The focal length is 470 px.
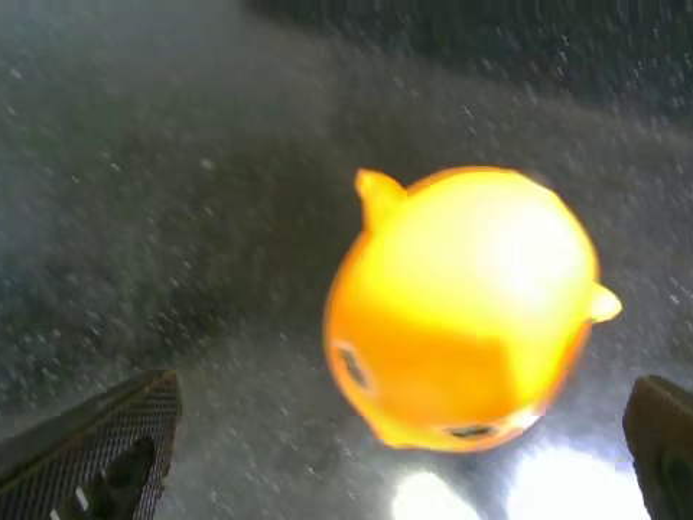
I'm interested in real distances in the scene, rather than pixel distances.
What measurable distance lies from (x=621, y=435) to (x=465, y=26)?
0.212m

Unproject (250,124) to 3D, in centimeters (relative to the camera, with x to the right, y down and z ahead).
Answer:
(-5.1, -7.2, 25.4)

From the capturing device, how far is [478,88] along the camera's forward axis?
234 millimetres

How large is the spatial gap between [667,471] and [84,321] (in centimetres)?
26.0

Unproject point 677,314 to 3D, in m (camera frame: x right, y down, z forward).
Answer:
(0.151, 0.025, 0.203)

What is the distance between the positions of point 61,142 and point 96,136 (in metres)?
0.022

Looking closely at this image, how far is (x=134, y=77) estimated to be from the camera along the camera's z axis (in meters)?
0.271

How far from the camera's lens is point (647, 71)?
220 millimetres

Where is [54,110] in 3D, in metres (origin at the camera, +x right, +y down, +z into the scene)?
(-0.167, -0.086, 0.277)

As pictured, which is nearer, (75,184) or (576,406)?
(576,406)

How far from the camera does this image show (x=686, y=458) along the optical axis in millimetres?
74

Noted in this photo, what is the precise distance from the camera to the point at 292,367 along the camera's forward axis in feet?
0.751

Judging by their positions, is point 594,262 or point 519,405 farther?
point 594,262

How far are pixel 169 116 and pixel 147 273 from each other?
0.087 metres

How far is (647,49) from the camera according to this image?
0.725 feet

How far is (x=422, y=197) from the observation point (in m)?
0.109

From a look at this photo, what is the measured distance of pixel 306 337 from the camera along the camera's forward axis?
9.06 inches

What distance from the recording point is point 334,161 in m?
0.242

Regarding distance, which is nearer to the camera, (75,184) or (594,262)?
(594,262)

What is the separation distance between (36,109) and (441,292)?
0.284 metres

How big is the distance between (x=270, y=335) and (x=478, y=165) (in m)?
0.133

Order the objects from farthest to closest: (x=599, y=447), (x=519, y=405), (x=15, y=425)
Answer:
(x=15, y=425), (x=599, y=447), (x=519, y=405)

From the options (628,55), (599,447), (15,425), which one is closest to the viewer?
(599,447)
